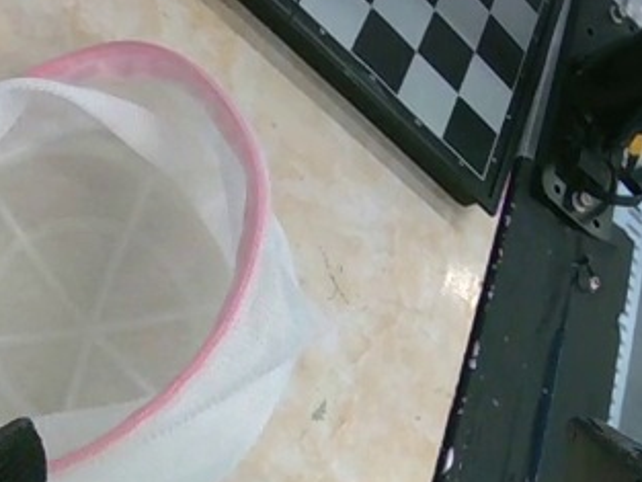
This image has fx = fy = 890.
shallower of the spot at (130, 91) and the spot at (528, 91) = the spot at (130, 91)
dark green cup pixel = not in this picture
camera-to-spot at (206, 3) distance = 44.3 cm
